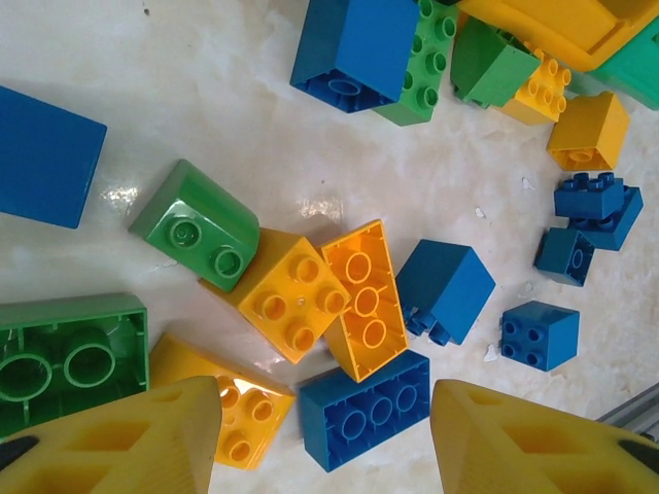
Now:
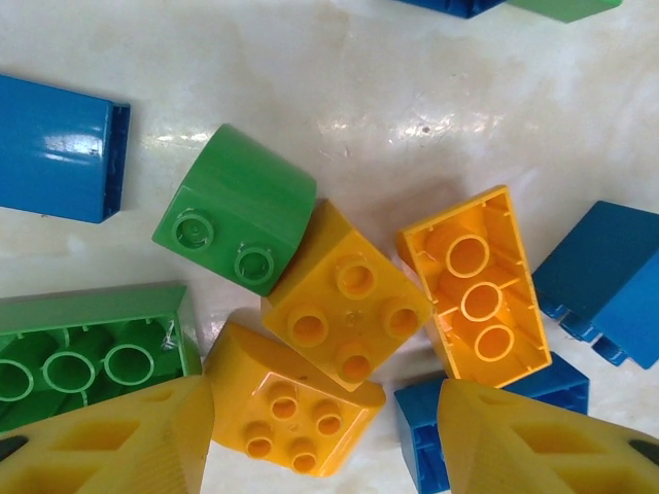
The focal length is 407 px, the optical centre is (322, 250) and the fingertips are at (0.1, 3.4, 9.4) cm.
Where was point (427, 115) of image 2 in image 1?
[323, 172]
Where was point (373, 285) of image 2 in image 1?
[317, 276]
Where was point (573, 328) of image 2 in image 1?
[419, 319]
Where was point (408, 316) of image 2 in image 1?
[338, 298]
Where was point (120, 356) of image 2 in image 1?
[81, 357]
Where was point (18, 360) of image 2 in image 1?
out of view
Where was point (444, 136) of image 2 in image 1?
[333, 187]
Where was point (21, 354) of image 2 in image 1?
out of view
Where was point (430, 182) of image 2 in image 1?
[325, 219]
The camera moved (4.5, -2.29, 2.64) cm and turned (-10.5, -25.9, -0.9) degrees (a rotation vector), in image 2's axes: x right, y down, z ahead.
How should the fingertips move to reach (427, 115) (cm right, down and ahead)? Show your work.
Match in image 1: (323, 172)
Lens distortion: small
Without the rotation = (323, 172) rotated by (10.5, 25.9, 0.9) degrees = (530, 77)
Shift in x = 530 - 427 = 103 px
Pixels from centre = 530 - 322 = 208 px
Depth = (focal length × move right - pixels from centre × move ahead) / shift = (407 × 4.5 - 208 × 2.64) / 103 = (1831.5 - 549.12) / 103 = 1282.38 / 103 = 12.5 cm
Right of the camera = (x - centre x) × depth / focal length = (427 - 322) × 12.5 / 407 = 3.2 cm
Down from the camera = (y - centre y) × depth / focal length = (115 - 250) × 12.5 / 407 = -4.1 cm
From the fingertips = (right, down, depth) - fingertips = (3.2, -4.1, 12.5) - (0.1, 3.4, 9.4) = (3.1, -7.5, 3.1) cm
Between the fingers? no
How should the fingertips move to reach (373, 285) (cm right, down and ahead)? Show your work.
Match in image 1: (317, 276)
Lens distortion: small
Without the rotation = (317, 276) rotated by (10.5, 25.9, 0.9) degrees = (515, 200)
Shift in x = 515 - 373 = 142 px
Pixels from centre = 515 - 322 = 193 px
Depth = (focal length × move right - pixels from centre × move ahead) / shift = (407 × 4.5 - 193 × 2.64) / 142 = (1831.5 - 509.52) / 142 = 1321.98 / 142 = 9.3 cm
Right of the camera = (x - centre x) × depth / focal length = (373 - 322) × 9.3 / 407 = 1.2 cm
Down from the camera = (y - centre y) × depth / focal length = (285 - 250) × 9.3 / 407 = 0.8 cm
From the fingertips = (right, down, depth) - fingertips = (1.2, 0.8, 9.3) - (0.1, 3.4, 9.4) = (1.1, -2.6, -0.1) cm
Between the fingers? no
